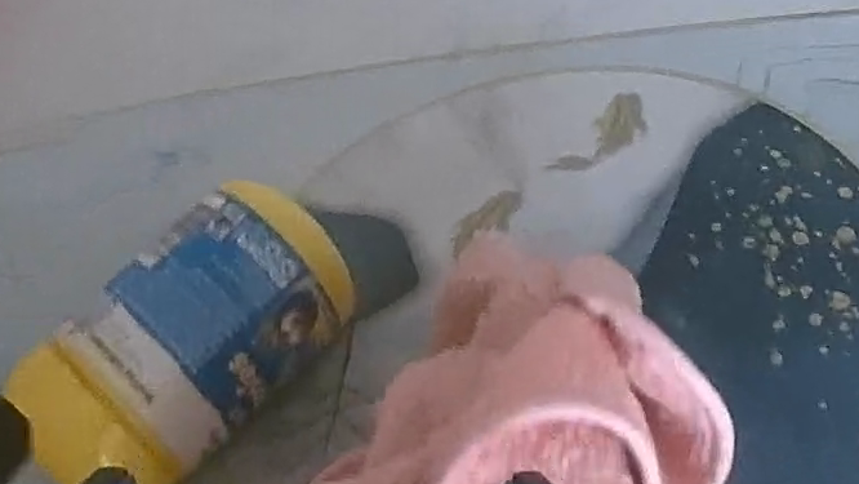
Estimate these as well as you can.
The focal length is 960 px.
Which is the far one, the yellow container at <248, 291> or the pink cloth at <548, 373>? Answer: The yellow container is the more distant one.
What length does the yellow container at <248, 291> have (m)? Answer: Maybe 0.11 m.
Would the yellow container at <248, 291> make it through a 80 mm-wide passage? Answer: Yes.
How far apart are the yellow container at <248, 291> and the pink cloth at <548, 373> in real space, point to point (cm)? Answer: 10 cm or so.
